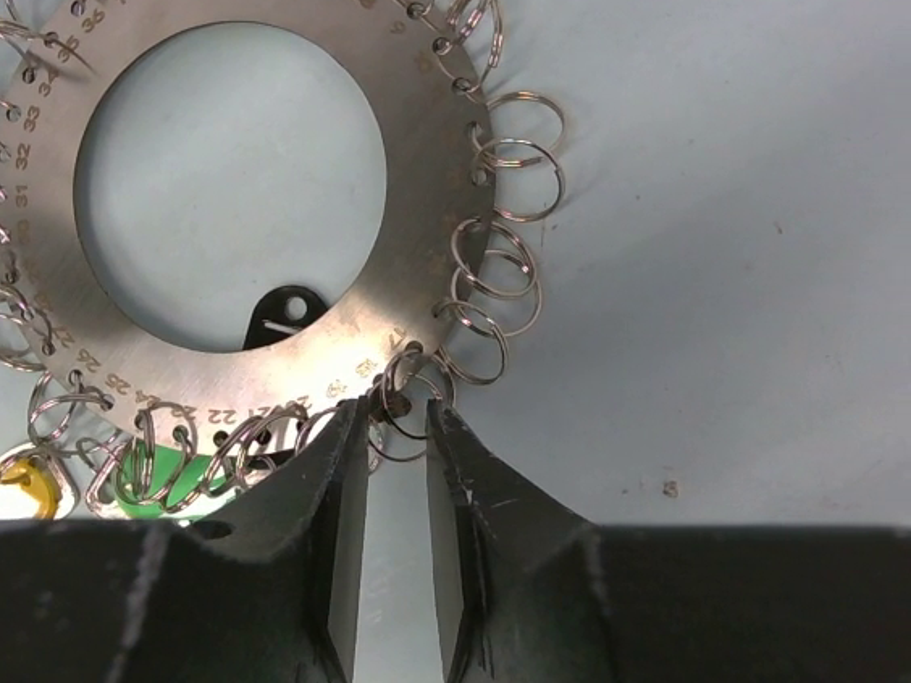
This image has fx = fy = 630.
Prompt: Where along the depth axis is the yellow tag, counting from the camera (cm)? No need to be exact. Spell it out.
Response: eighteen centimetres

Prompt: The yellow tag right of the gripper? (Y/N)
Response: N

